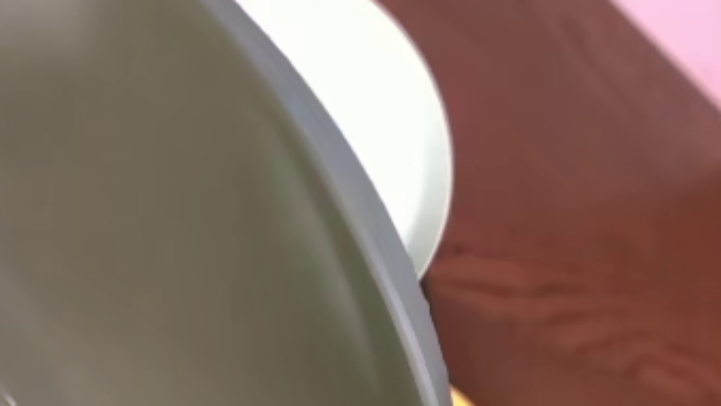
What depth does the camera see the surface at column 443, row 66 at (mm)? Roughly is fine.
469mm
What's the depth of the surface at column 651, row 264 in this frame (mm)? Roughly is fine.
577mm
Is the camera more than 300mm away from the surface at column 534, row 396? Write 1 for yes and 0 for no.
1
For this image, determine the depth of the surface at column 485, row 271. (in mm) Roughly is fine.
447mm
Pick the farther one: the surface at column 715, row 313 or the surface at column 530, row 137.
the surface at column 715, row 313
